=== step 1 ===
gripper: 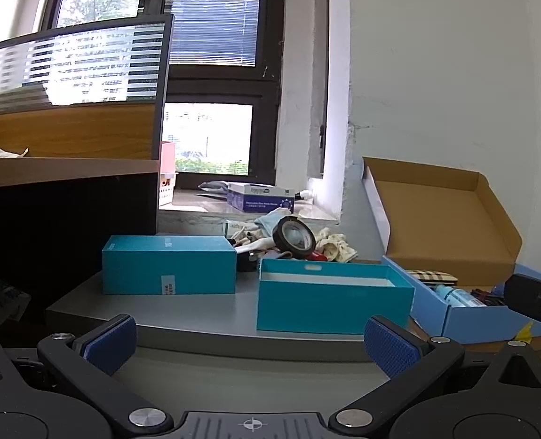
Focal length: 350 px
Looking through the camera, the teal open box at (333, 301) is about 13 in away.
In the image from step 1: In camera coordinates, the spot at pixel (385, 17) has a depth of 29 in.
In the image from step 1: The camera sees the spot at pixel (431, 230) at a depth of 26 in.
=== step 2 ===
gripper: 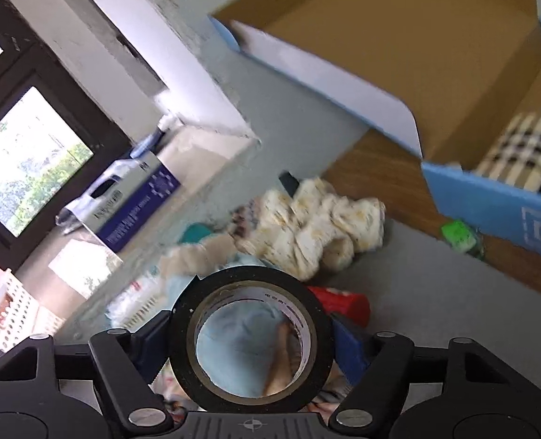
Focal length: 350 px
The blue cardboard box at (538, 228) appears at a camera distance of 7 in.
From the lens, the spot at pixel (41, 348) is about 3 in away.
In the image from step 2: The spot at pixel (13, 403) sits 2 in from the camera.
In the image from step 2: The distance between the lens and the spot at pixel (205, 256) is 9 in.
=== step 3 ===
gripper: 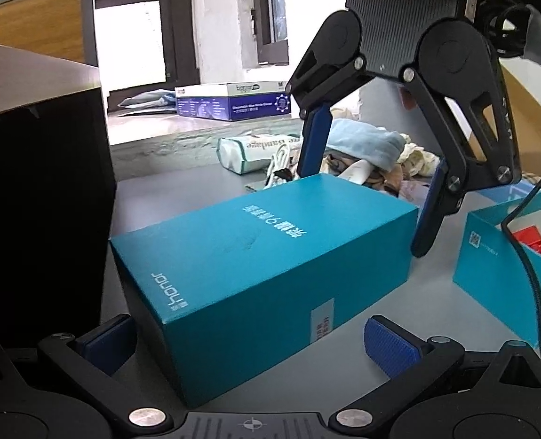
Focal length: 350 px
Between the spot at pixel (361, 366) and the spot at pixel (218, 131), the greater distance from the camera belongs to the spot at pixel (218, 131).
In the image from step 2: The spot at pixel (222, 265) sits 9 in from the camera.
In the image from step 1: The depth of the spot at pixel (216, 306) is 15 in.
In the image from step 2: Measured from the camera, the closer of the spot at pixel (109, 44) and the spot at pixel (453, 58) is the spot at pixel (453, 58).
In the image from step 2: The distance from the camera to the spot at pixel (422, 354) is 4 in.
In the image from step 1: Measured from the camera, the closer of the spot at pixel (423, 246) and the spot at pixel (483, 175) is the spot at pixel (423, 246).
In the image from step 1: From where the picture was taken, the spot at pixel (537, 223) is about 30 in away.
